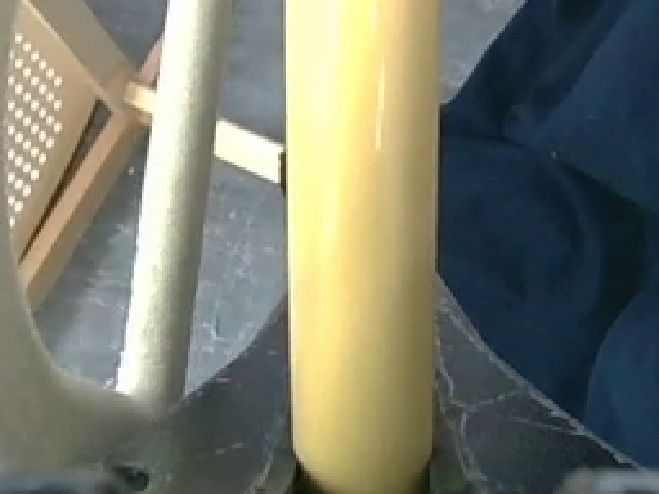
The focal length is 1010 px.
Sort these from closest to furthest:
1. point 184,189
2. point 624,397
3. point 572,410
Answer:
1. point 184,189
2. point 624,397
3. point 572,410

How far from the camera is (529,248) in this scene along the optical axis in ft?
1.571

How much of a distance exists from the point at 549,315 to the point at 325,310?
1.323 ft

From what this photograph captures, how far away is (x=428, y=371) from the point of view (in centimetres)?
8.2

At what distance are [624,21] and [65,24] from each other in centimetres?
31.2

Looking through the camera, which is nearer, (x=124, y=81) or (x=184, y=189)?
(x=184, y=189)

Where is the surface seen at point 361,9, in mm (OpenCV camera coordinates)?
(2, -17, 72)

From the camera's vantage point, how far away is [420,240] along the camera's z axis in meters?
0.078

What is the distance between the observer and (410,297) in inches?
3.10

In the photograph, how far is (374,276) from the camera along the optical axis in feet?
0.253

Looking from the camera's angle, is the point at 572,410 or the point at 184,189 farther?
the point at 572,410

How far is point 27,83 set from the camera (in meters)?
0.557

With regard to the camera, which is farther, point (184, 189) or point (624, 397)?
point (624, 397)

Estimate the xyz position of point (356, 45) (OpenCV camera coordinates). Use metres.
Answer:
(0.002, -0.015, 0.073)

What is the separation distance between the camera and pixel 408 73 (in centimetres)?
7.4

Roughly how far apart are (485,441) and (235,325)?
19.68 inches

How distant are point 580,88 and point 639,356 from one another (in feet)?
0.374

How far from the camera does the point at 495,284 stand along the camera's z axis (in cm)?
48.5

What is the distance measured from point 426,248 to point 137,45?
59.7 cm

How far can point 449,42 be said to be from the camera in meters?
0.614

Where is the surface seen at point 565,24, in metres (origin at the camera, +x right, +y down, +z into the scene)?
(0.112, -0.106, 0.466)

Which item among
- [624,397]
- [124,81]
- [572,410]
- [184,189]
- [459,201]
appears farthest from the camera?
[124,81]
